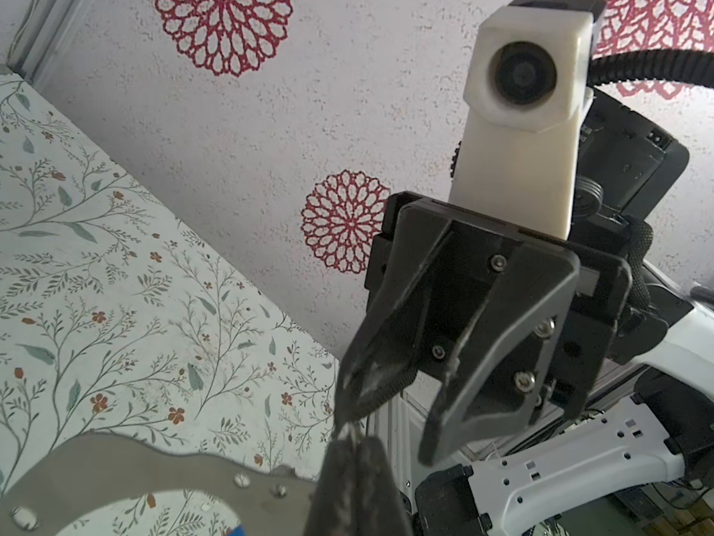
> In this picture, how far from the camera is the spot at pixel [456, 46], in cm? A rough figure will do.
The spot at pixel [456, 46] has a depth from the camera of 57 centimeters.
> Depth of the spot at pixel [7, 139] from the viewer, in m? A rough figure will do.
The depth of the spot at pixel [7, 139] is 0.49 meters.
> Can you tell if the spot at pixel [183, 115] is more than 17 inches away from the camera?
Yes.
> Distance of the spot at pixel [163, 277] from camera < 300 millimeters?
No.
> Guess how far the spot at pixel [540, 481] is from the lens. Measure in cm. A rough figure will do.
In this image, the depth of the spot at pixel [540, 481] is roughly 44 centimeters.
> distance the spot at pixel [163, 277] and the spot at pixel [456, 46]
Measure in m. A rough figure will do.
Between the spot at pixel [163, 277] and the spot at pixel [456, 46], the distance is 0.50 meters.
